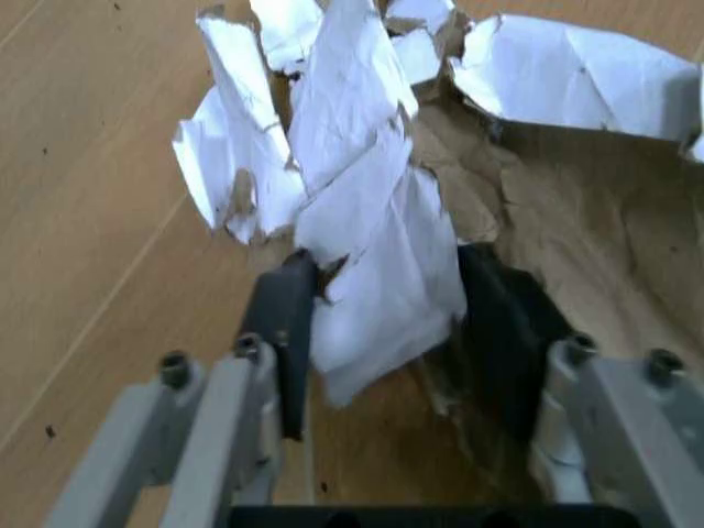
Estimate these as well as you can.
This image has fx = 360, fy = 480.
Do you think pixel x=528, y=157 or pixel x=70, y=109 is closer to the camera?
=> That would be pixel x=528, y=157.
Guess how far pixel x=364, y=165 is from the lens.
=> Looks like 12.4 centimetres.
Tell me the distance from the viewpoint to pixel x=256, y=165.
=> 13.6 centimetres from the camera.
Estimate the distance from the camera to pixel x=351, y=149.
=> It's 12.8 centimetres away.
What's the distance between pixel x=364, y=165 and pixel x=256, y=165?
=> Around 4.3 centimetres, point to point.
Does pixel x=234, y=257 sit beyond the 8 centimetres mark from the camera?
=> Yes.
